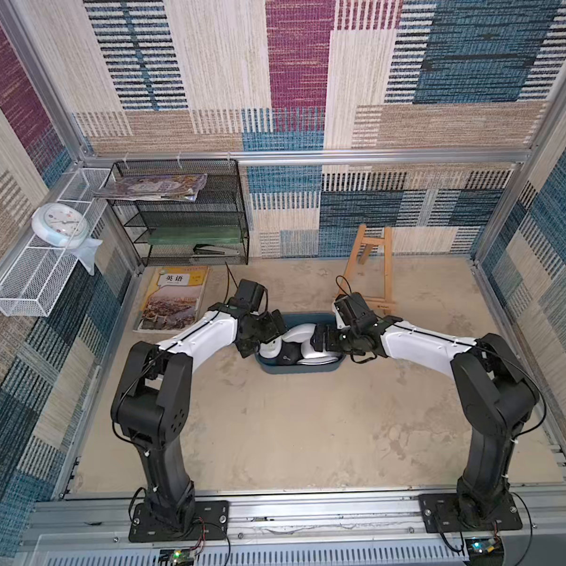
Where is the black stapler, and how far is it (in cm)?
(201, 248), 110.5 cm
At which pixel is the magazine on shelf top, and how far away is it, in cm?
(144, 187), 88.4 cm
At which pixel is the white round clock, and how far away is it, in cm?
(64, 226), 76.4 cm
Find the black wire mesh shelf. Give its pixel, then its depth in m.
(200, 230), 1.132 m
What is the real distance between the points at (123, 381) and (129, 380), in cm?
0.8
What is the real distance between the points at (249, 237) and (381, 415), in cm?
67.4
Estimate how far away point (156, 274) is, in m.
1.183
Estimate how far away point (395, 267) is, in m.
1.207
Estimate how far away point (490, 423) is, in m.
0.503
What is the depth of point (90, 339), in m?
0.994
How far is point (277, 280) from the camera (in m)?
1.175
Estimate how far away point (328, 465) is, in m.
0.819
